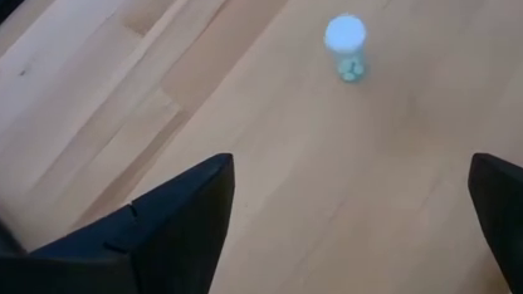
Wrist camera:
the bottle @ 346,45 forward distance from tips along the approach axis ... 17.1cm
